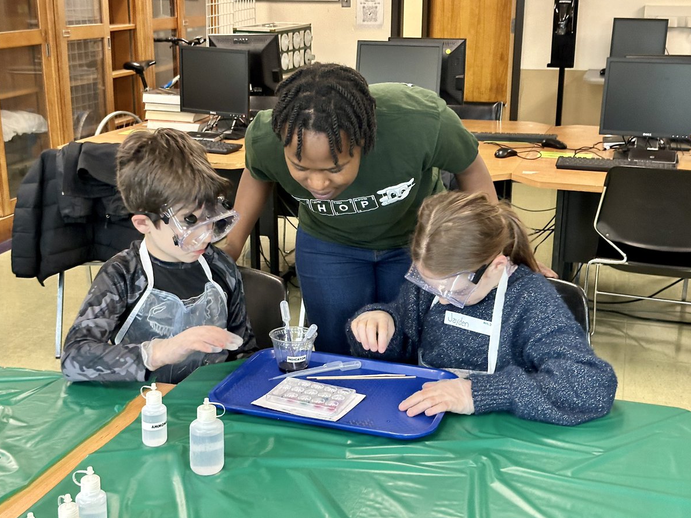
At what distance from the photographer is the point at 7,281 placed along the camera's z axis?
12.7 ft

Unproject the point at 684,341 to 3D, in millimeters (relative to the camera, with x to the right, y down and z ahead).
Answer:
(1433, 349, 3240)

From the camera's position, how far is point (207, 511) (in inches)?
41.1

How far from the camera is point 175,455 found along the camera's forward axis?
46.3 inches

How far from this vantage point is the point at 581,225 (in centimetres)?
315

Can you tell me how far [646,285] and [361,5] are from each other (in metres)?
3.52

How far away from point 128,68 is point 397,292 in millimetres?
3356

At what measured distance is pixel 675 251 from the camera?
278 centimetres

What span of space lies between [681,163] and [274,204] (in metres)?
1.76

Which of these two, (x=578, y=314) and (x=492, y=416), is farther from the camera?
(x=578, y=314)

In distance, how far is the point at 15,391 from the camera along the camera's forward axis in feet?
4.60

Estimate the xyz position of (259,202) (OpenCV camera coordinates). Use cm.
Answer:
(-21, -14, 185)

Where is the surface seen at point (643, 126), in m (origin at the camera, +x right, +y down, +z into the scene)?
(1.28, -0.57, 3.29)

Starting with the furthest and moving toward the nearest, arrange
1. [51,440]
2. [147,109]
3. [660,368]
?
[147,109] > [660,368] > [51,440]

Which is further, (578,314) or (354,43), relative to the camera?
(354,43)

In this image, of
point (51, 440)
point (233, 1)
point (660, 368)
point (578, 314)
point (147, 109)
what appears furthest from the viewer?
point (233, 1)

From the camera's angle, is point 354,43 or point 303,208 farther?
point 354,43

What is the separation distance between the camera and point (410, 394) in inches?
53.9

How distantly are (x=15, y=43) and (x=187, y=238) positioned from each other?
3.42 m

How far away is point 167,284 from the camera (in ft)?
5.35

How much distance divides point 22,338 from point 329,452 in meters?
2.45

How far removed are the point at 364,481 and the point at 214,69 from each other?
301 cm

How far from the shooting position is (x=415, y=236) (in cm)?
149
